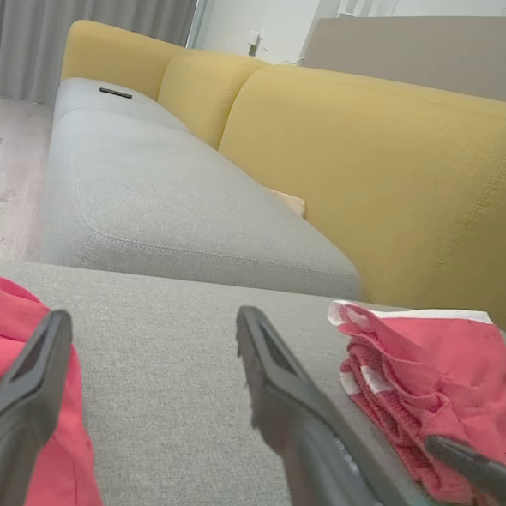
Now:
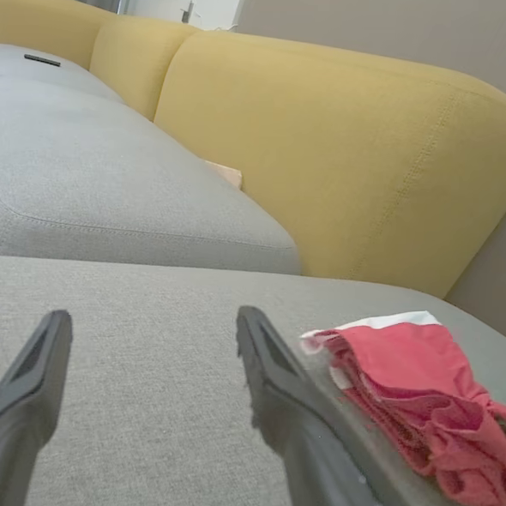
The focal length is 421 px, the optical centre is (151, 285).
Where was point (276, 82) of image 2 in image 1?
[342, 116]
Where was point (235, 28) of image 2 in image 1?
[302, 62]
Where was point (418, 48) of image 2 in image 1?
[490, 82]
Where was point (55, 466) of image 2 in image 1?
[149, 435]
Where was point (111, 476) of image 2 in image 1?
[192, 447]
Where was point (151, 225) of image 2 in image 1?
[217, 249]
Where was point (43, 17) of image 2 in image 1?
[117, 52]
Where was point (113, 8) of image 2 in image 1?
[182, 42]
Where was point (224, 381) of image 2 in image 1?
hidden
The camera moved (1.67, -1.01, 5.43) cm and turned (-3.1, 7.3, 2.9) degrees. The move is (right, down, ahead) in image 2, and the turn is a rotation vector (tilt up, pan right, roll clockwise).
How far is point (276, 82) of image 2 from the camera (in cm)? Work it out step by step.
Match in image 1: (342, 116)
Lens distortion: small
With the camera's turn undone = (342, 116) rotated by (3.1, -7.3, -2.9) degrees = (275, 90)
Shift in y = 90 − 82 = 8 px, too small to triangulate
Estimated depth ≈ 94.8 cm
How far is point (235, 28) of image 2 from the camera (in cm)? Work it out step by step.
Match in image 1: (302, 62)
Lens distortion: small
With the camera's turn undone = (302, 62) rotated by (3.1, -7.3, -2.9) degrees = (236, 34)
Shift in y = 34 − 28 = 6 px, too small to triangulate
Estimated depth ≈ 170.7 cm
